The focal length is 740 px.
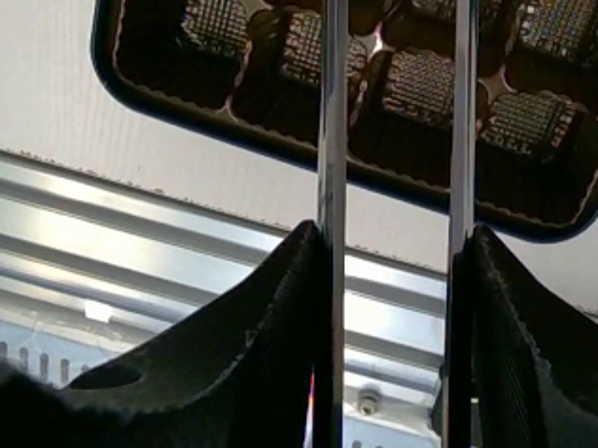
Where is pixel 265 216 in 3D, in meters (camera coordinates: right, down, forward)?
(-0.014, -0.004, 0.339)

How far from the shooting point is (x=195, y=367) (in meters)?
0.083

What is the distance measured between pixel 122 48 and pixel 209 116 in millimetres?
37

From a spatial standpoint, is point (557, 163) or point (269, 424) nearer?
point (269, 424)

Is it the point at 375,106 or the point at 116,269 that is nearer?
the point at 375,106

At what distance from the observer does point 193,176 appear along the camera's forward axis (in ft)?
1.110

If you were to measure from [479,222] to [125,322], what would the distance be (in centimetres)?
20.1

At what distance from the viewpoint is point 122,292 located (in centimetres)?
37.7

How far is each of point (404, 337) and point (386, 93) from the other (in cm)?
12.2

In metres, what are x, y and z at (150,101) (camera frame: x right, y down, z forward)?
(-0.051, -0.043, 0.264)

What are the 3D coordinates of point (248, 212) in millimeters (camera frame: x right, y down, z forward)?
(-22, -6, 341)

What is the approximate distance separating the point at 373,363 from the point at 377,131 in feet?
0.435

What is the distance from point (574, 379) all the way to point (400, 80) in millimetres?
222

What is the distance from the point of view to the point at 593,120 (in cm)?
23.8

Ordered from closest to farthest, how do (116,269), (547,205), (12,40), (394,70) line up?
(547,205)
(394,70)
(12,40)
(116,269)

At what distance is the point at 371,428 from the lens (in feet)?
1.235

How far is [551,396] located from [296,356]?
44 millimetres

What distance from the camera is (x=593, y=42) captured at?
26.2cm

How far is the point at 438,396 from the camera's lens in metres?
0.359

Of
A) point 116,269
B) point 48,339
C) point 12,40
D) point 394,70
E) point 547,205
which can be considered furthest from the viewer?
point 48,339

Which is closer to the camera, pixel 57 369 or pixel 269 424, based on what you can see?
pixel 269 424

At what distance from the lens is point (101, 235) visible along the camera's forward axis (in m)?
0.365

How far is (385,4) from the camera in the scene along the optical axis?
26.9cm
